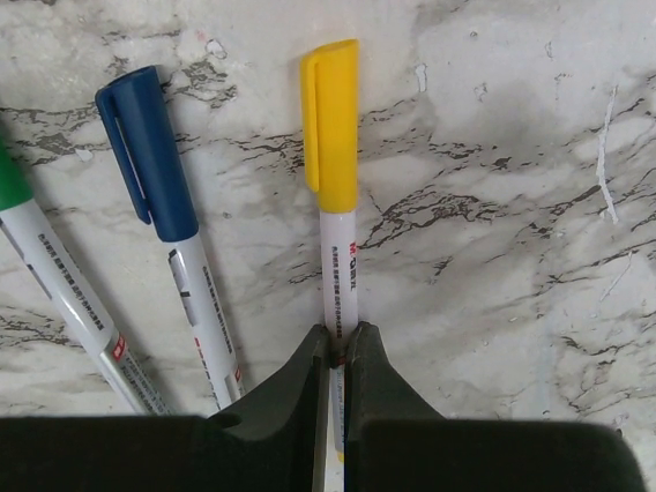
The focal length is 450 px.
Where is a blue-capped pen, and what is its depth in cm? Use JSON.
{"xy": [131, 104], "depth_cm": 10.3}
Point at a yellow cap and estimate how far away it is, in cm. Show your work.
Location: (330, 65)
Edges: (329, 45), (329, 211)
Span in pixels = 211 - 45 = 166 px
Physical span ≈ 4.0 cm
Depth = focal length × physical span / span in pixels = 450 × 4.0 / 166 = 10.8 cm
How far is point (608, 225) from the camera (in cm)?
14.8
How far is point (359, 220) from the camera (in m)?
0.135
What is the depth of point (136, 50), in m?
0.107
